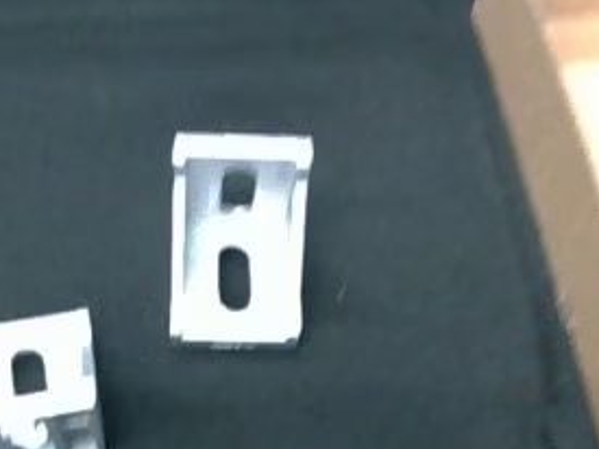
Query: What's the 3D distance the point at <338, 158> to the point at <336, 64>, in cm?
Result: 3.8
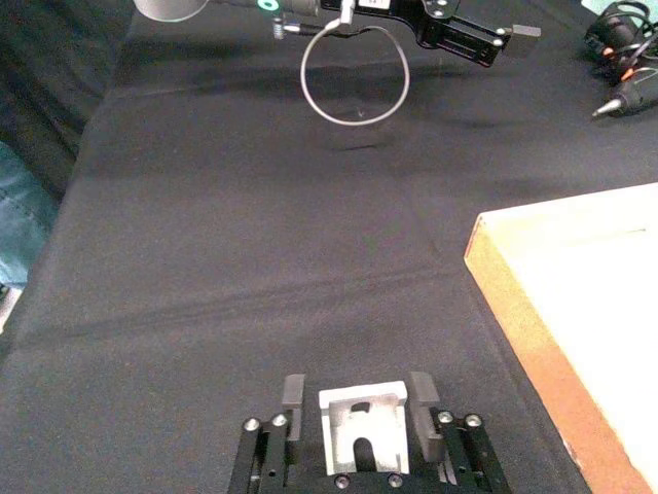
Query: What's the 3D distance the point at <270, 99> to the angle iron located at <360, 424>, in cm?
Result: 30.5
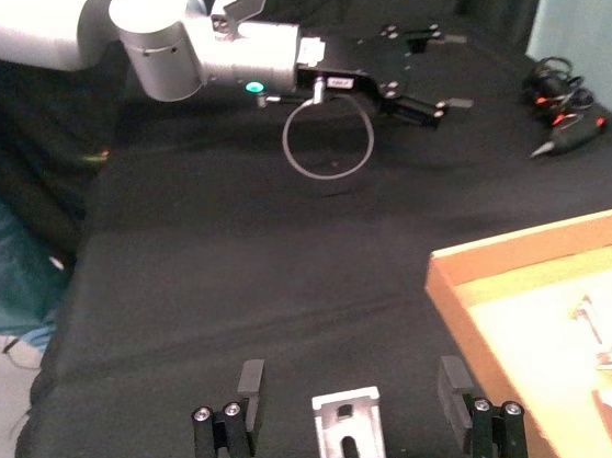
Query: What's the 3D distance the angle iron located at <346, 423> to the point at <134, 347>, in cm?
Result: 15.5
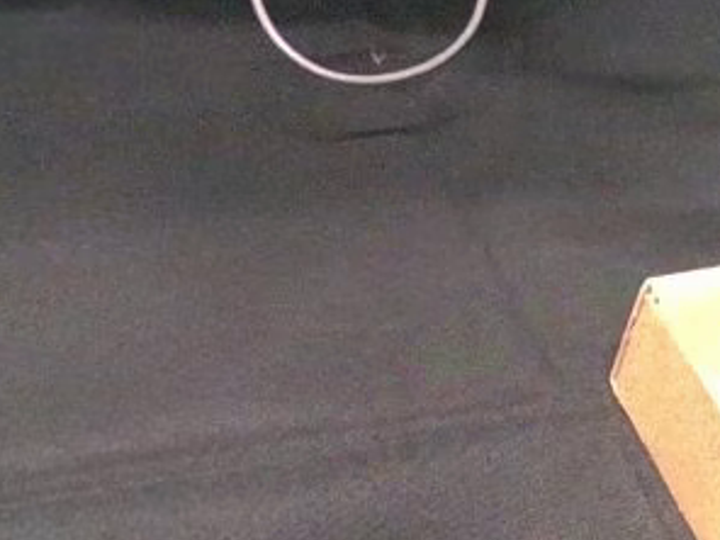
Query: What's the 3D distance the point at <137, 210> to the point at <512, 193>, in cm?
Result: 12.9
